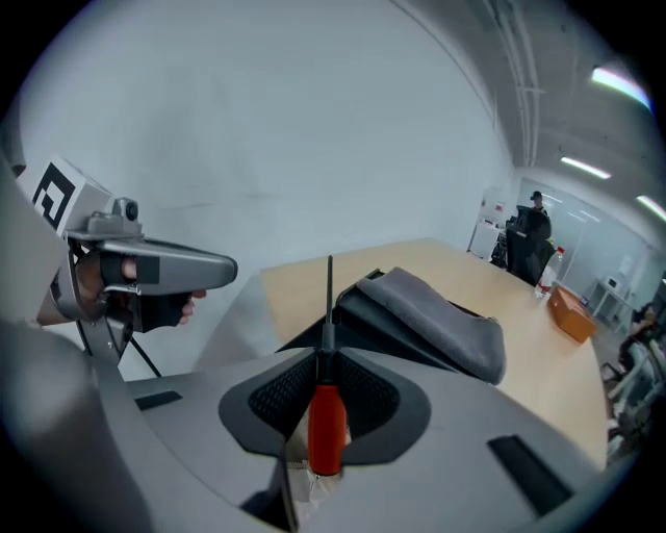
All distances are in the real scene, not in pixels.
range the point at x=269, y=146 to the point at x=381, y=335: 51.0 centimetres.
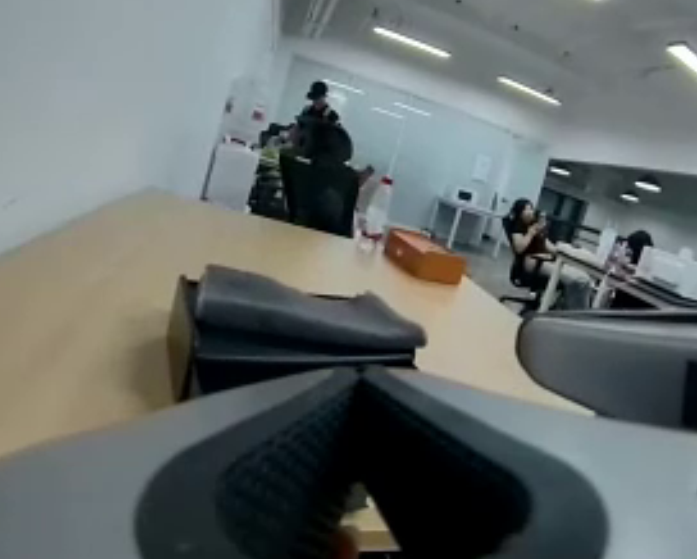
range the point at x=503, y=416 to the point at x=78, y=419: 34.1 centimetres.
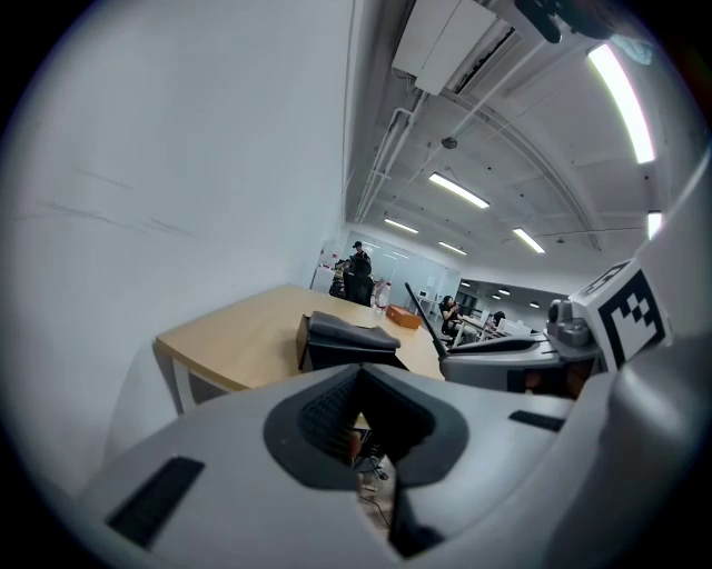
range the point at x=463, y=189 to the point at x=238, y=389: 328.7 centimetres.
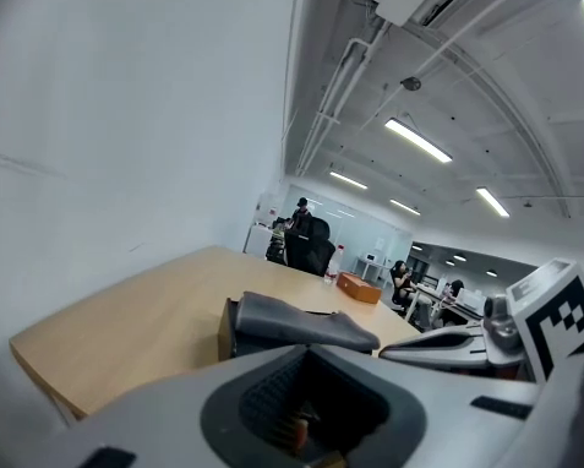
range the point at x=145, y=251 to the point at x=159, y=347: 31.5 centimetres.
